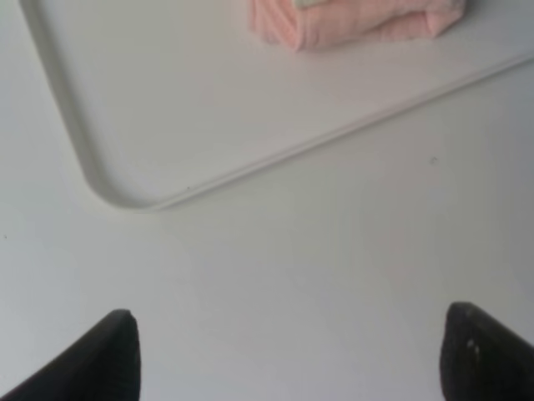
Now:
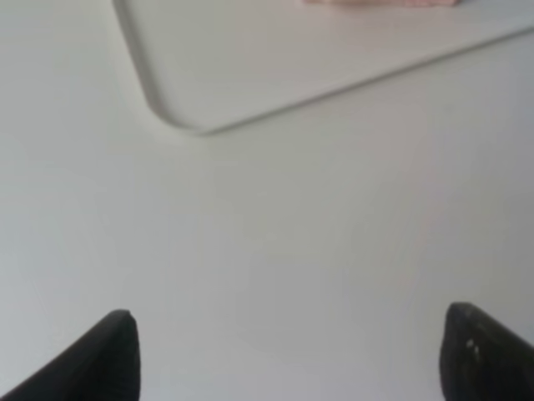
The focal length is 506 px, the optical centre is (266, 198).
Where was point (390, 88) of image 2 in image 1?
[369, 142]
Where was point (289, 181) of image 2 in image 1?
[259, 264]
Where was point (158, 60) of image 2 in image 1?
[98, 126]
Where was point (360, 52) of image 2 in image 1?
[332, 100]
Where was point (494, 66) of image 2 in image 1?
[488, 107]
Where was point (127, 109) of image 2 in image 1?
[65, 189]
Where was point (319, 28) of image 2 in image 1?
[284, 74]
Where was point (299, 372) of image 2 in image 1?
out of view
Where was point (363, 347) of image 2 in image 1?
out of view
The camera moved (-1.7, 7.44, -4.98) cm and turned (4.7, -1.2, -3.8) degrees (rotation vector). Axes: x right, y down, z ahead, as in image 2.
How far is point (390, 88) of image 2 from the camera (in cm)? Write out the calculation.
Match in image 1: (369, 142)
Lens distortion: small
With the camera's turn undone = (369, 142) rotated by (-4.7, 1.2, 3.8) degrees = (382, 191)
Shift in y = 191 - 88 = 103 px
Pixels from centre = 191 - 198 = -7 px
Depth = (focal length × move down - pixels from centre × move ahead) / shift = (506 × 7.44 - (-7) × (-4.98)) / 103 = (3764.64 - 34.86) / 103 = 3729.78 / 103 = 36.2 cm
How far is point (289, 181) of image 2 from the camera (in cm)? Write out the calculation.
Match in image 1: (259, 264)
Lens distortion: small
With the camera's turn undone = (259, 264) rotated by (-4.7, 1.2, 3.8) degrees = (264, 306)
Shift in y = 306 - 181 = 125 px
Pixels from centre = 306 - 198 = 108 px
Depth = (focal length × move down - pixels from centre × move ahead) / shift = (506 × 7.44 - 108 × (-4.98)) / 125 = (3764.64 - (-537.84)) / 125 = 4302.48 / 125 = 34.4 cm
